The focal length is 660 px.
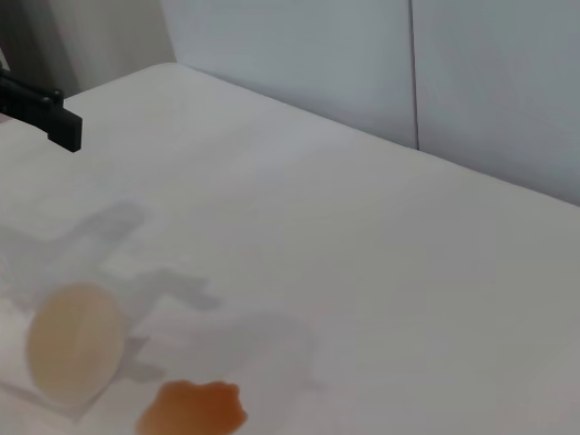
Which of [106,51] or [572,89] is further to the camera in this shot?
[106,51]

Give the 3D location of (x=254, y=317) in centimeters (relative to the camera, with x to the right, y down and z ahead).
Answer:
(-2.3, 6.5, 43.4)

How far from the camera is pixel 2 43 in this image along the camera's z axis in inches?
82.66

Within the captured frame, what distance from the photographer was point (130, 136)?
71.4cm

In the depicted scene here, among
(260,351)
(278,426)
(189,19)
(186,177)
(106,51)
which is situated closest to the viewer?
(278,426)

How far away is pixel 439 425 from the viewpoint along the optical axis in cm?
34.2

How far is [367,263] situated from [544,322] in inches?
4.85

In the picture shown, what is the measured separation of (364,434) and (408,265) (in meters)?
0.144

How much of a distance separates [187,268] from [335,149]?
7.82 inches

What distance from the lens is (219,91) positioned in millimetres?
782

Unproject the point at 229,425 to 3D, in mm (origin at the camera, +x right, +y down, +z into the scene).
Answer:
(-33, 113, 361)

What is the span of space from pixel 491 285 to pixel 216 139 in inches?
13.52

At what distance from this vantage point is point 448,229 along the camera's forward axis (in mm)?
485

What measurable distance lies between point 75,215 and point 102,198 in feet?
0.099

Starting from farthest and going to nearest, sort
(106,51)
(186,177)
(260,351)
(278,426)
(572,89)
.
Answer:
(106,51), (186,177), (572,89), (260,351), (278,426)

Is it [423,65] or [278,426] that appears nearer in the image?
[278,426]

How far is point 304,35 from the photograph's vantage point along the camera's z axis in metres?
0.654

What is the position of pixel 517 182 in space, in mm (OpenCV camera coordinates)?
(181, -28, 532)

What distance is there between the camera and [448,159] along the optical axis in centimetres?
58.0

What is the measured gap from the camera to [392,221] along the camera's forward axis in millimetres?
504

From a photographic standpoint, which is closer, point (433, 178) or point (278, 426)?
point (278, 426)

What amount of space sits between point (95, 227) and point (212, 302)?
16.5cm

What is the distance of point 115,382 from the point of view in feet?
1.316
